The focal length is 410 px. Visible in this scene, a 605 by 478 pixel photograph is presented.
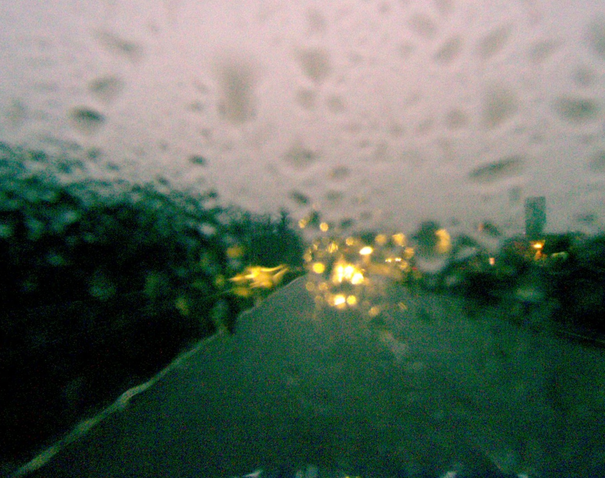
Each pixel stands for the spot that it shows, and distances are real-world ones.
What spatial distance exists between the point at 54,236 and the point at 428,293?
1771 inches

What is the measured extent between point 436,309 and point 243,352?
814cm

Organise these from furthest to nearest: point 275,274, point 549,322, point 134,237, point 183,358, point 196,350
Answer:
point 134,237 → point 275,274 → point 549,322 → point 196,350 → point 183,358

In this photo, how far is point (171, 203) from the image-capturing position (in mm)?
63425

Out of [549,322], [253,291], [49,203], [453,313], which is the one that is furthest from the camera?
[49,203]

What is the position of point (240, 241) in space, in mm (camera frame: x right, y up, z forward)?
(-4093, -275, 27470)

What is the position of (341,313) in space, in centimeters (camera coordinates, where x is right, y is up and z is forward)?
(129, -247, 1321)

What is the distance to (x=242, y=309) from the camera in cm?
1534

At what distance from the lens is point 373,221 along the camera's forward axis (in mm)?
3375

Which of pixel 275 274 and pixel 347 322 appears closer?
pixel 347 322

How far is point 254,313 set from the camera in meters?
14.3

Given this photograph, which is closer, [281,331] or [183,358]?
[183,358]

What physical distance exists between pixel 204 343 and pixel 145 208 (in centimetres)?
5582

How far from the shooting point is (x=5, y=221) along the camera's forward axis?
49.9m

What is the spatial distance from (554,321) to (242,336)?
7624mm

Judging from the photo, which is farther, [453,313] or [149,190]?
[149,190]

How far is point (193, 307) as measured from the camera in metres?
10.4

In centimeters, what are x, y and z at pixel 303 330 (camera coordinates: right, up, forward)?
(4, -232, 1012)

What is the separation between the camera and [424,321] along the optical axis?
11080 mm

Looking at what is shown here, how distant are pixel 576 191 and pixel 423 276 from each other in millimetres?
22747

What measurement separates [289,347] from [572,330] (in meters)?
6.32

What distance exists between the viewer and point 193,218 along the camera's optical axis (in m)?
73.7

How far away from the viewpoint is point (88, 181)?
5645cm
